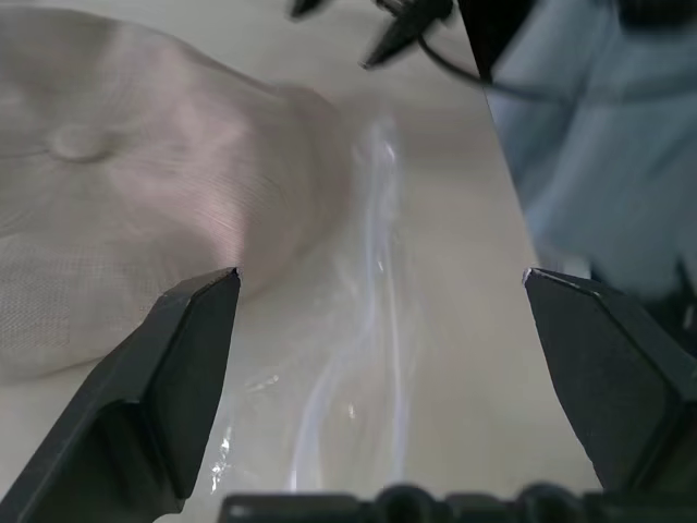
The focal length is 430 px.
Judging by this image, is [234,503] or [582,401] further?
[582,401]

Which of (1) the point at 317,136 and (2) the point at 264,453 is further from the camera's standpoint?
(1) the point at 317,136

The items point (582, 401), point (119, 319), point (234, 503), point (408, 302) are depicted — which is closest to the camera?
point (234, 503)

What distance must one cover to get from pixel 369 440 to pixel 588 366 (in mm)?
105

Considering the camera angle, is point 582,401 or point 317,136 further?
point 317,136

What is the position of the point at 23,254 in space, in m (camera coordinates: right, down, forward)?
(-0.111, -0.003, 0.145)

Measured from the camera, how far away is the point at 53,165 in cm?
17.3

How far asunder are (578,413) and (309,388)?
0.110m

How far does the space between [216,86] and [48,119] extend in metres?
0.074

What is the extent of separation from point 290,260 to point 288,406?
0.067 m

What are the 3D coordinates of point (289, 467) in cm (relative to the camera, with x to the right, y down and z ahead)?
(-2.1, 7.2, 15.0)

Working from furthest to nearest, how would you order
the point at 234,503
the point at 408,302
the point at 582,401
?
1. the point at 408,302
2. the point at 582,401
3. the point at 234,503

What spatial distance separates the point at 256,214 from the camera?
0.186m

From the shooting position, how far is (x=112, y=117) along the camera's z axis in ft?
0.644

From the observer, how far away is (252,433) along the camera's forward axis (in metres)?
0.155

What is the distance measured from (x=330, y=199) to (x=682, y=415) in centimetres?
19.1

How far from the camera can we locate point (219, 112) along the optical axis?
0.198 metres

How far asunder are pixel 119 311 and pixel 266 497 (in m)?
0.122

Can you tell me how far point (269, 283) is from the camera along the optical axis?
0.189 meters

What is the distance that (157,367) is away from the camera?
0.062 m

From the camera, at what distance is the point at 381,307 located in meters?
0.200

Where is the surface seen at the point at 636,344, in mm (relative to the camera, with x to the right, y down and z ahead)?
(44, 13, 66)

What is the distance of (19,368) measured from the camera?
13.8 cm
